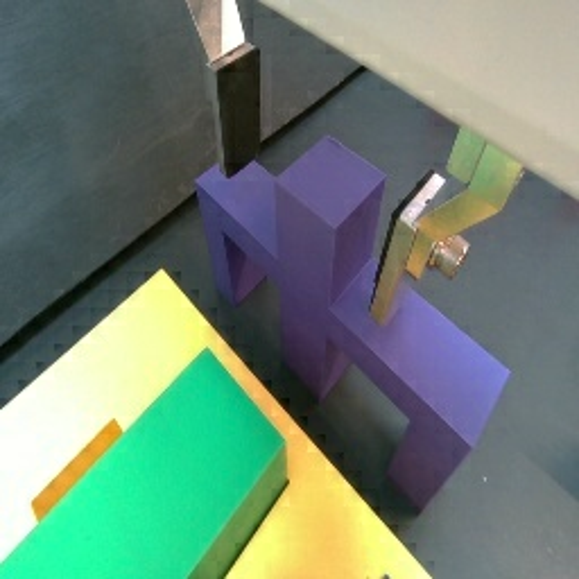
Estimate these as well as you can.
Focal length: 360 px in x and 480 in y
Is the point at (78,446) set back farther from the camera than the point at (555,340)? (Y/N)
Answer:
N
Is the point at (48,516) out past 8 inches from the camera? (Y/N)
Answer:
N
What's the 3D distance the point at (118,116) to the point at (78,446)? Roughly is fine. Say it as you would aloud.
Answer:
Seven inches
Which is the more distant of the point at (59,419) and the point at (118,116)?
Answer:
The point at (118,116)
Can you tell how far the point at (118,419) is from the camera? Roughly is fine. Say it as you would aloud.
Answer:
Five inches
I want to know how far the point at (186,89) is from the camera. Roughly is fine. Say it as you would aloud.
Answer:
Eleven inches
